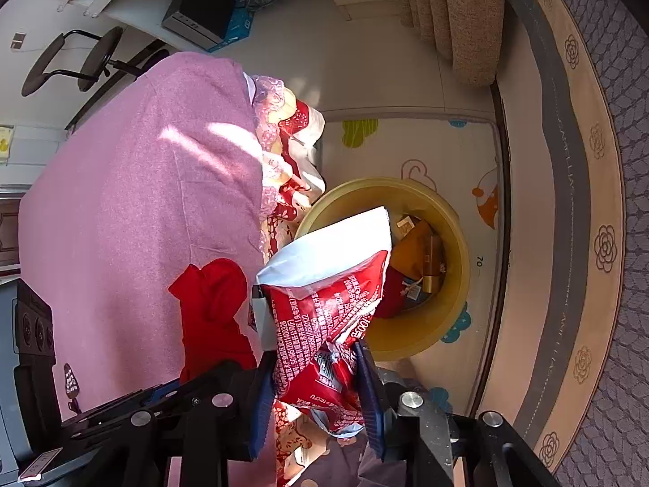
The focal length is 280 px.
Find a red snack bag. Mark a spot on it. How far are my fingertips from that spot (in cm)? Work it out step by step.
Where the fingertips would meet: at (315, 355), depth: about 12.9 cm
Red snack bag: at (321, 285), depth: about 10.5 cm
Ahead = object depth - fingertip depth = 10.5 - 12.9 = -2.4 cm
Right of the fingertips: about 0.2 cm
Down from the fingertips: about -3.4 cm
Straight-line distance = sqrt(ahead^2 + right^2 + down^2) = sqrt((-2.4)^2 + 0.2^2 + (-3.4)^2) = 4.2 cm
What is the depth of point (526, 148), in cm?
34.2
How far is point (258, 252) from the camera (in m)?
0.409
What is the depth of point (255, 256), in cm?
40.2
